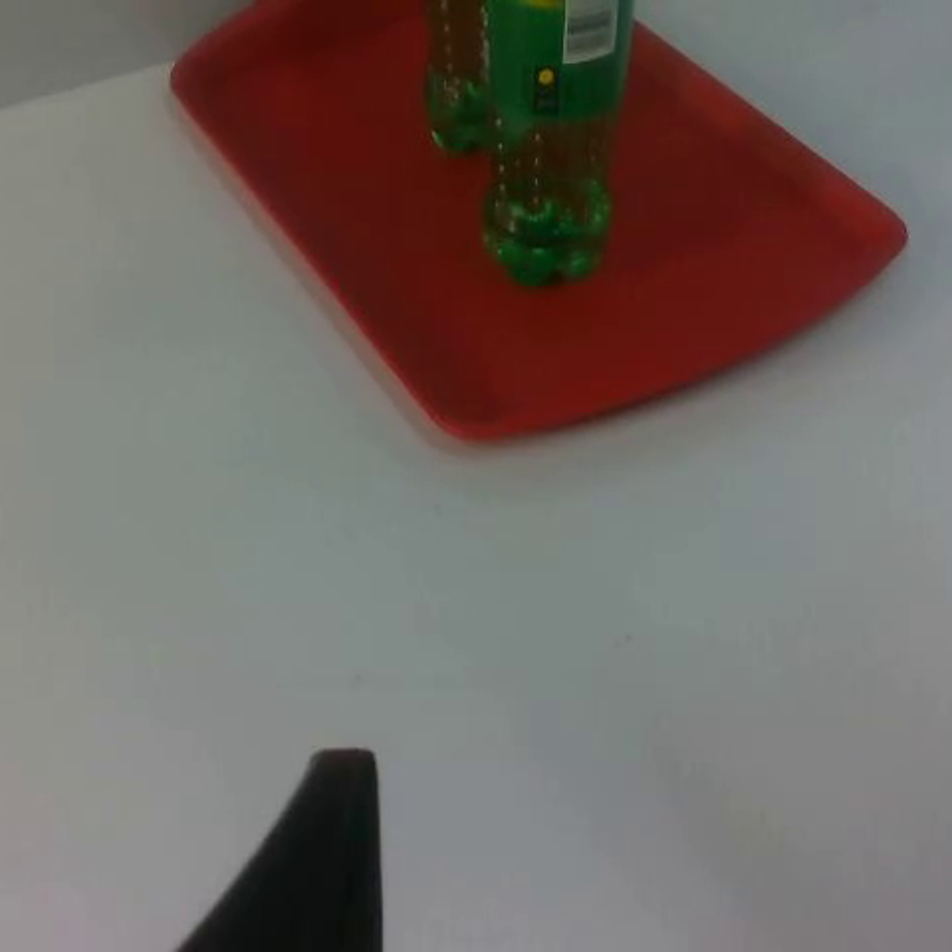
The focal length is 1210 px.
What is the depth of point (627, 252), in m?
0.598
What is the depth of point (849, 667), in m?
0.450
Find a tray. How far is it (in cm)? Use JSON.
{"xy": [744, 238], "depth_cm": 60.1}
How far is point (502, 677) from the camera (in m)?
0.453
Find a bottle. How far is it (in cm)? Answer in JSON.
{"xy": [558, 50], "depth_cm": 48.6}
